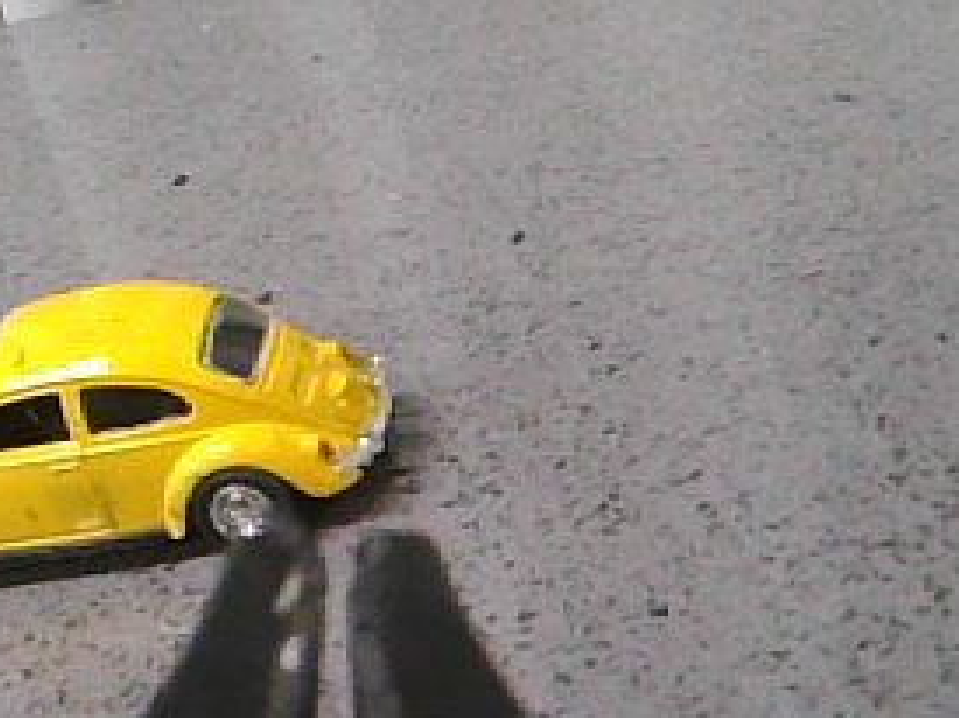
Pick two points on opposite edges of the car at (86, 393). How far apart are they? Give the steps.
Physical size ≈ 4.6 cm
Endpoints: (67, 290), (114, 542)
Apparent size = √((114 - 67)² + (542 - 290)²) = 256 px
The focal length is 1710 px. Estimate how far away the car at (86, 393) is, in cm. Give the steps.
Depth = focal length × physical size / apparent size = 1710 × 4.6 / 256 = 30.7 cm
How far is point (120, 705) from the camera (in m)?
0.271
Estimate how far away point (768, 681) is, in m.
0.238
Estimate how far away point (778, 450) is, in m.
0.286
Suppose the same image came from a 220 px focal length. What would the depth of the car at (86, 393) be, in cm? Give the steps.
Depth = focal length × physical size / apparent size = 220 × 4.6 / 256 = 4.0 cm
